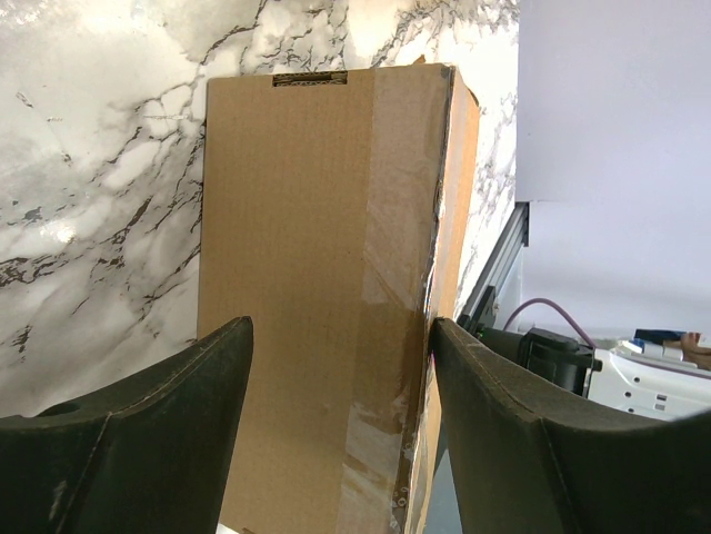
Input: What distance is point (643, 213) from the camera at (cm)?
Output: 68.1 cm
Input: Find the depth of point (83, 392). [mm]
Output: 144 mm
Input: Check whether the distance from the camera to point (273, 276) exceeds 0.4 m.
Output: nope
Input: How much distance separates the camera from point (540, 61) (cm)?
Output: 61.6 cm
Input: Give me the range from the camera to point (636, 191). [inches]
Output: 26.3 in
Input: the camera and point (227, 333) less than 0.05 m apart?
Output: nope
